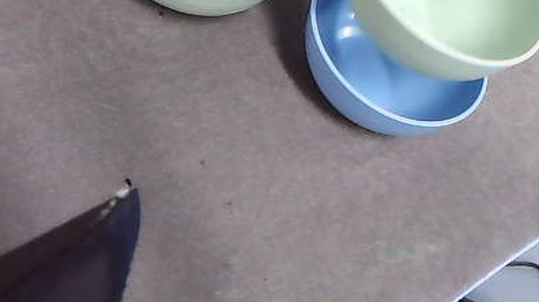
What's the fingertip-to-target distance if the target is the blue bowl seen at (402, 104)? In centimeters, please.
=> 32 cm
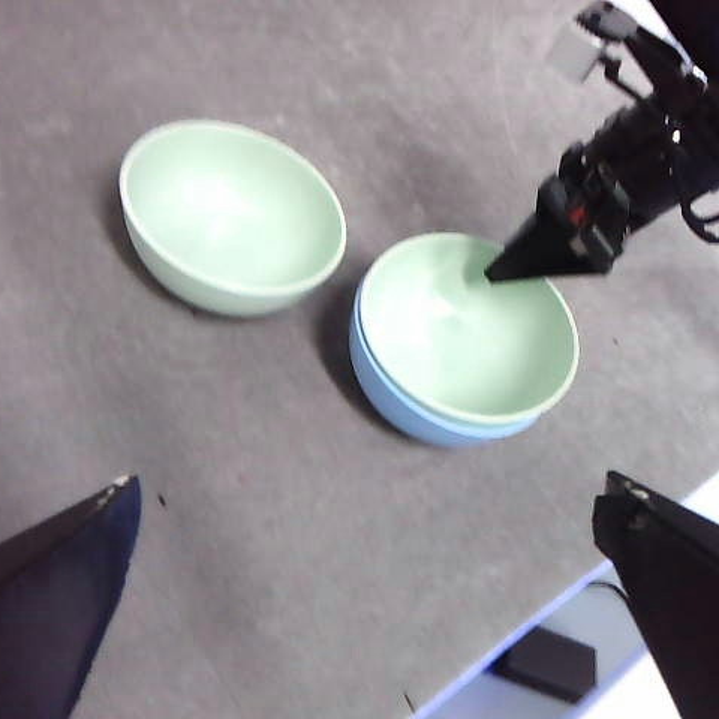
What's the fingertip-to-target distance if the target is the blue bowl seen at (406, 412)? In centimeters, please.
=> 26 cm
